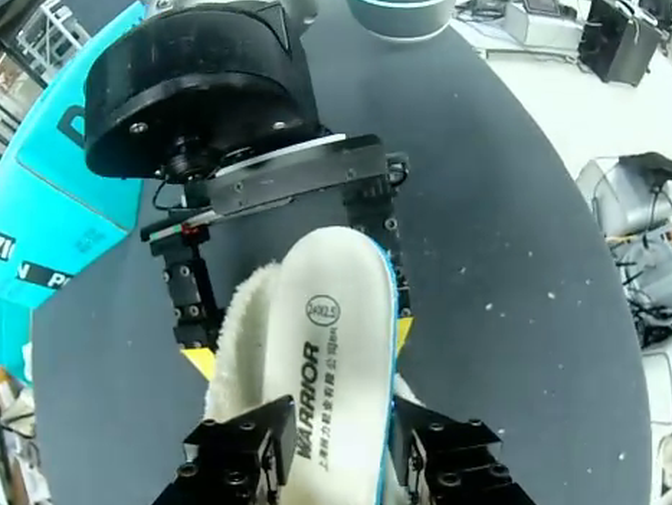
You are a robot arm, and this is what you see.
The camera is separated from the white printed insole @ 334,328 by 11.8 cm.
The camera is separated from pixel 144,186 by 26.5 cm.
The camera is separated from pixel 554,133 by 101.8 cm.
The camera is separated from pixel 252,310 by 14.1 cm.
